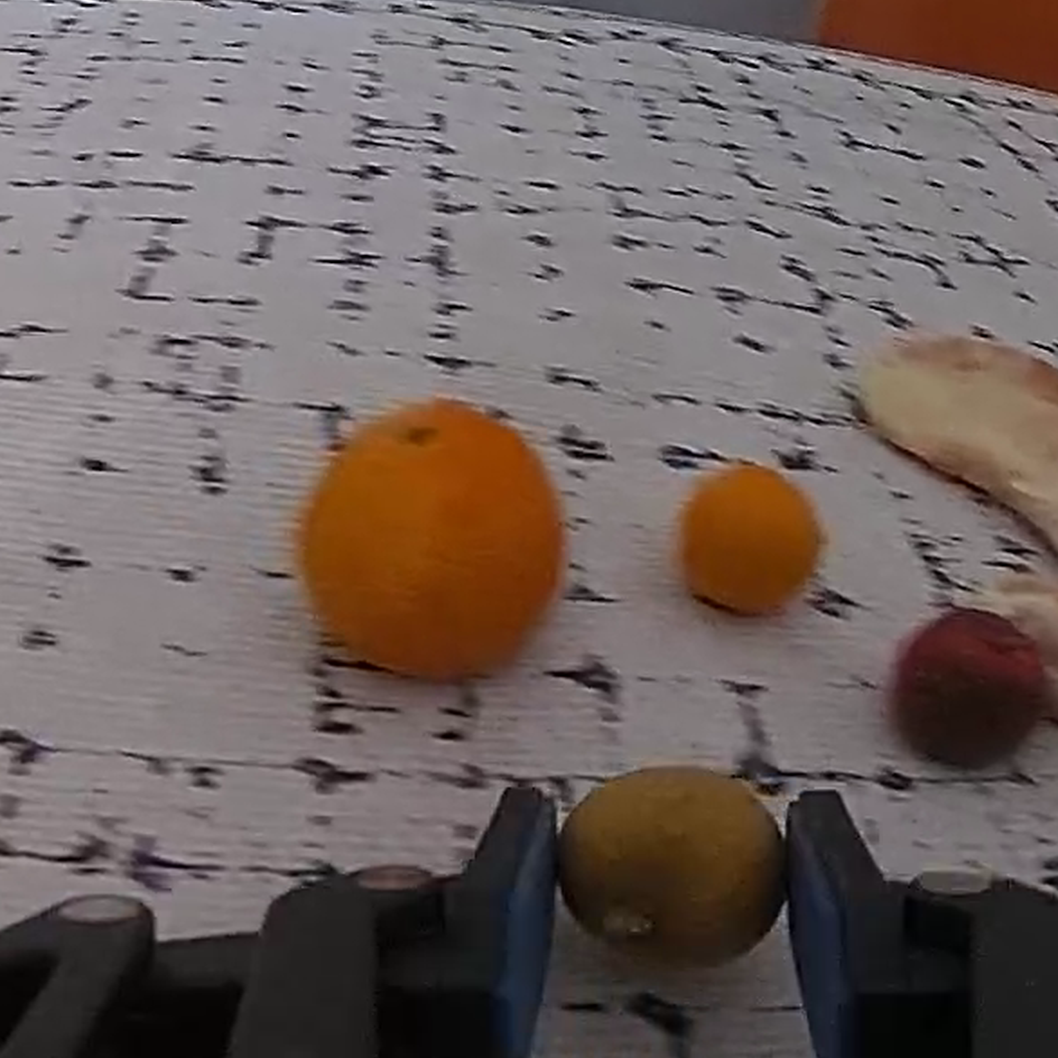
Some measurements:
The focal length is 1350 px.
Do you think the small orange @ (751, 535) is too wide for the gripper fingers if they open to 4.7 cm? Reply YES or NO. NO.
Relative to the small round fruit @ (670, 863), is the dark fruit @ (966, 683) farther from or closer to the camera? farther
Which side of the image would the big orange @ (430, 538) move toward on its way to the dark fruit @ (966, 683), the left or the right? right
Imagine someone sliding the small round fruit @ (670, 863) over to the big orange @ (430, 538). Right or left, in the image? left
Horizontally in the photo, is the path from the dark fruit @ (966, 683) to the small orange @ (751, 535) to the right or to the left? left
